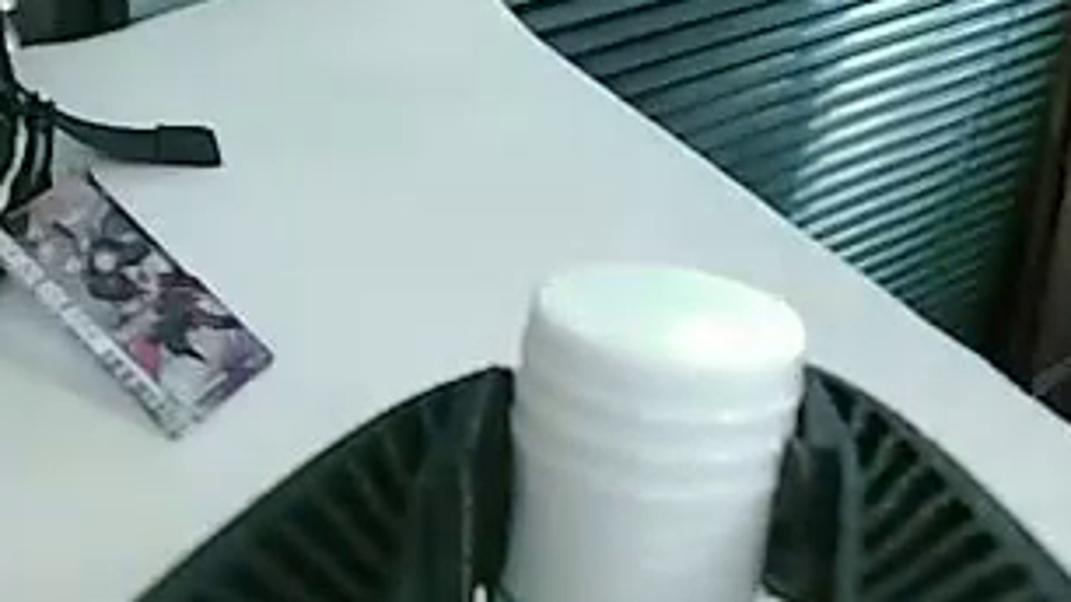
(1) In this image, which is closer: the small printed card @ 145,316 or the glue stick @ 659,376? Answer in JSON.
Solution: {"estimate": "glue stick"}
(2) I'd like the real length of the small printed card @ 145,316, please. Measure in inches. Answer in JSON.
Solution: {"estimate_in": 3.8}
